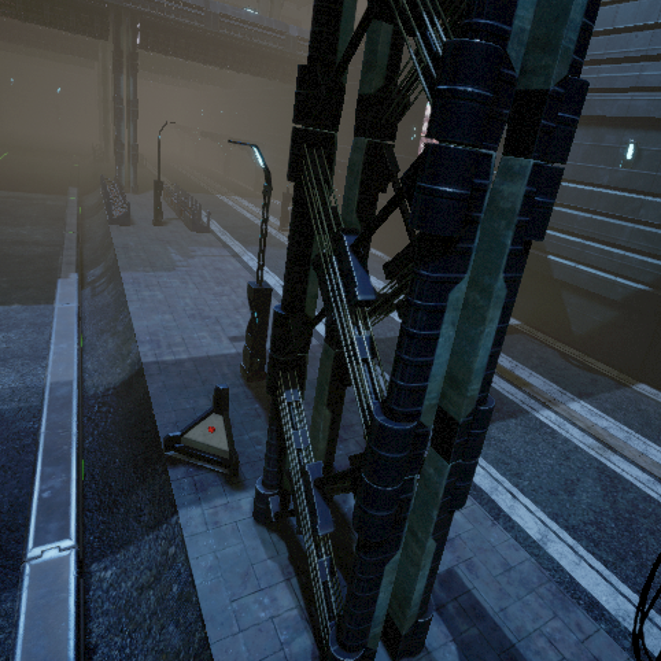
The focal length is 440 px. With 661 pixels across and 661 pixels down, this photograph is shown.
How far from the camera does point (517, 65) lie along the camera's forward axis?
2875 mm

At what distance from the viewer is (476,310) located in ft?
13.0

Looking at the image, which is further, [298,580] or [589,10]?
[298,580]

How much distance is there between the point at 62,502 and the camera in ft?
25.9

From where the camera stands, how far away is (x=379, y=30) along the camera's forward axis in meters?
4.90

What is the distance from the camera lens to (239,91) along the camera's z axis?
49486 millimetres

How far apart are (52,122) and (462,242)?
93743 mm

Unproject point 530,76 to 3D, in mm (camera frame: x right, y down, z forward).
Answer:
(1582, -2021, 3226)

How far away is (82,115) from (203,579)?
91.2m

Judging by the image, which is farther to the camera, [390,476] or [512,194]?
[390,476]

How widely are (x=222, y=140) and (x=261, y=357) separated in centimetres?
4907

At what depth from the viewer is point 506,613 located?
6473 millimetres

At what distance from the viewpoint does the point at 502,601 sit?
21.8ft

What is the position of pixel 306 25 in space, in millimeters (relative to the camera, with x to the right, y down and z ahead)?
(-3081, -39839, 54585)

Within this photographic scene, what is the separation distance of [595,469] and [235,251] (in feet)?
59.8

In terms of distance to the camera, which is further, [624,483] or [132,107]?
[132,107]

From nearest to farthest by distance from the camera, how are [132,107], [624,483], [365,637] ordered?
[365,637]
[624,483]
[132,107]

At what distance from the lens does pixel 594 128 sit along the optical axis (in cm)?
1481

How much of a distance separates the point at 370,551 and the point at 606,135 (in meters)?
16.5

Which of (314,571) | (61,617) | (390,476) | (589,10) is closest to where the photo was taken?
(589,10)

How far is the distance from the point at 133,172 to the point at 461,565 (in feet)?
113

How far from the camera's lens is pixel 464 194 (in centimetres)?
309

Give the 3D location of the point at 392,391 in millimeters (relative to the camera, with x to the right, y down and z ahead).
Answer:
(558, 521, 3872)
